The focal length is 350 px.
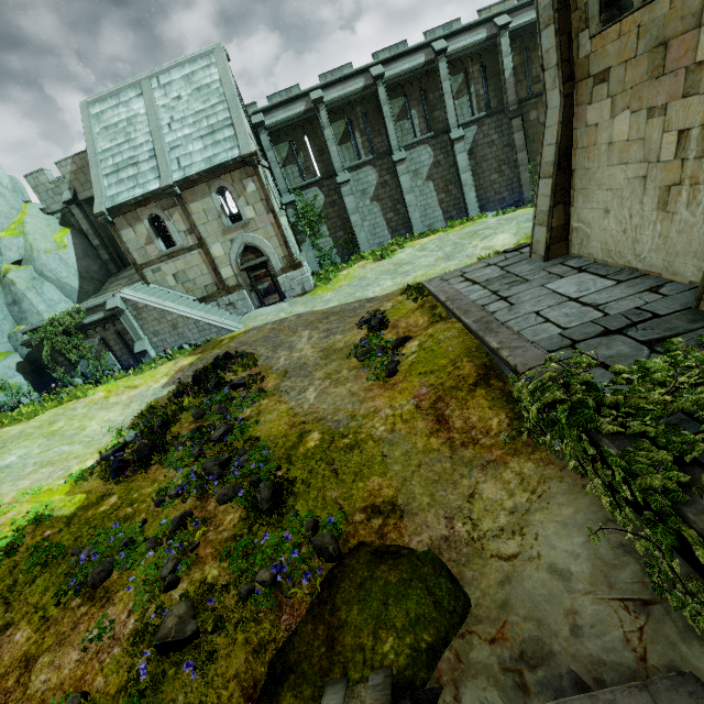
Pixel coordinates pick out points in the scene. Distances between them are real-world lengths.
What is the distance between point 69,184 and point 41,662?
26.0 meters

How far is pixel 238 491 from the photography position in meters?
6.93

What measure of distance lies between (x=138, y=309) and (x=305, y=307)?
27.6 ft

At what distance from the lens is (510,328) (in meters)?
6.91

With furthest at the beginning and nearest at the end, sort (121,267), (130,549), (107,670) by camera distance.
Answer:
1. (121,267)
2. (130,549)
3. (107,670)

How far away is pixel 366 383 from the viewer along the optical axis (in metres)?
9.20

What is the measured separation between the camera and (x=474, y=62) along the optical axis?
2059cm

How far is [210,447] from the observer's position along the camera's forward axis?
29.1ft

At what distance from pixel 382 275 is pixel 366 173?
8.37 metres

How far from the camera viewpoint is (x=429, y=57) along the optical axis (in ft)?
66.3

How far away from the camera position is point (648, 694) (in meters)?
2.76

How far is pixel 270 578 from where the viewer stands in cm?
502

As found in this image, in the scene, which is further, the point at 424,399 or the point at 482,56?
the point at 482,56

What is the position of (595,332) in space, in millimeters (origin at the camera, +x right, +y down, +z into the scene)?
(3999, -316, 5777)

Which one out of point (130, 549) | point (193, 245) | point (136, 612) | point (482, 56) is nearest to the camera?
point (136, 612)

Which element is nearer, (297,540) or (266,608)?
(266,608)

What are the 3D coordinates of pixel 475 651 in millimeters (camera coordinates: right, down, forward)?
(1233, 2985, 3506)

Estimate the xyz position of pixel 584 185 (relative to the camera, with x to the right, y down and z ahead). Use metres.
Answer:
(5.33, -3.82, 8.06)

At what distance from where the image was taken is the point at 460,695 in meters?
3.24

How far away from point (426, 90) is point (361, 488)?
2371 centimetres

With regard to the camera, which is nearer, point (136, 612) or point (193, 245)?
point (136, 612)

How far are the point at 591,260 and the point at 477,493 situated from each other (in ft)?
21.5

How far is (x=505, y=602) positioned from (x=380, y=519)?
2.03 metres
